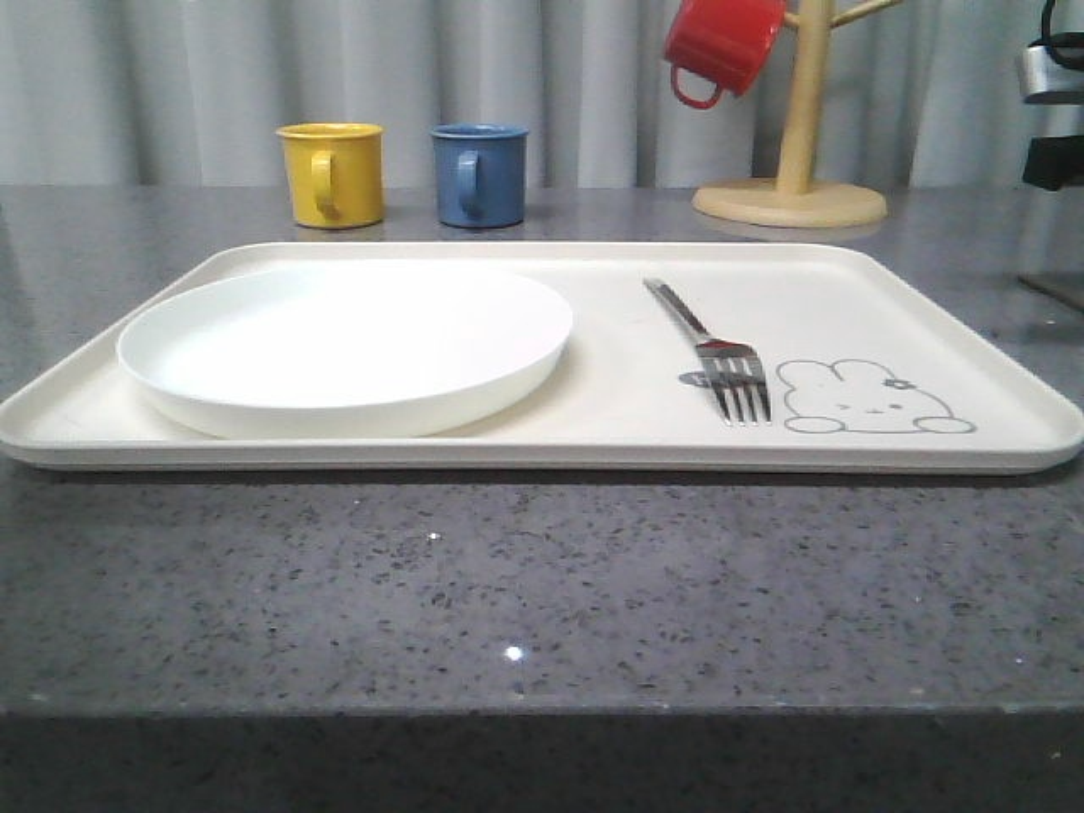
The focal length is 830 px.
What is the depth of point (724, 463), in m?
0.266
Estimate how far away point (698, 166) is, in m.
0.770
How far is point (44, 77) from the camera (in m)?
0.736
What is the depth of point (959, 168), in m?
0.776
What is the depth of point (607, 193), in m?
0.774
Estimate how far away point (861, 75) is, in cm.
76.0
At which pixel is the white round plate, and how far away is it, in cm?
(197, 353), 37.0 cm
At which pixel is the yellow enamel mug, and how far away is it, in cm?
(334, 168), 58.9 cm
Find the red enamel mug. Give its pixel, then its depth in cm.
(725, 44), 60.9 cm
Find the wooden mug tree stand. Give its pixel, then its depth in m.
(793, 200), 0.665 m
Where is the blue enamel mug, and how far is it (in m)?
(480, 170), 0.594 m
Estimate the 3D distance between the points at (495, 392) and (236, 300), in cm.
17.4
